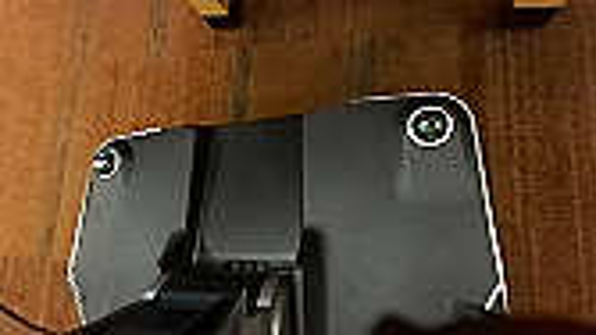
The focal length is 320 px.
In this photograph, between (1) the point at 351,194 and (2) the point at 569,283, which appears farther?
(2) the point at 569,283

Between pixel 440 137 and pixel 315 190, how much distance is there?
175mm

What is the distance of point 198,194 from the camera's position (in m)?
0.53

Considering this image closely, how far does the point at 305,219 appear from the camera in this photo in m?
0.44

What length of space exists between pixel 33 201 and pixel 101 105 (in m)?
0.38

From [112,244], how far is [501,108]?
0.78 meters

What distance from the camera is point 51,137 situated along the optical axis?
1041mm

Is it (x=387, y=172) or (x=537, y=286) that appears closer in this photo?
(x=387, y=172)

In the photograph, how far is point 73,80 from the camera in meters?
1.05

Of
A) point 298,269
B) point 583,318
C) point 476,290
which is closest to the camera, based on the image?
point 476,290

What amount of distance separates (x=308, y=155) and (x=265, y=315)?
8.51 inches

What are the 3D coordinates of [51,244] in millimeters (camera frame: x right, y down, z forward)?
(-746, 233, 977)

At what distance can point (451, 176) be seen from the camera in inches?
15.69

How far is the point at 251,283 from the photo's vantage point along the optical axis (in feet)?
1.26

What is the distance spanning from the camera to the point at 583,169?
60.2 cm

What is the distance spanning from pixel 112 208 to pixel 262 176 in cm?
27.1

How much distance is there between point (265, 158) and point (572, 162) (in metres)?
0.58

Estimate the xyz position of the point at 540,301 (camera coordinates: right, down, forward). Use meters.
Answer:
(0.445, 0.246, 0.588)

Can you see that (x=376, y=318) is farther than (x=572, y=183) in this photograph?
No

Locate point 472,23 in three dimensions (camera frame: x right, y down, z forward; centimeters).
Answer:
(38.2, -31.7, 70.2)

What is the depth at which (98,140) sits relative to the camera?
3.195ft

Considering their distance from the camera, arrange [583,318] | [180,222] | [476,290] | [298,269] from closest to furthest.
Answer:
[476,290], [298,269], [180,222], [583,318]

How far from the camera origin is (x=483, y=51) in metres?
0.69
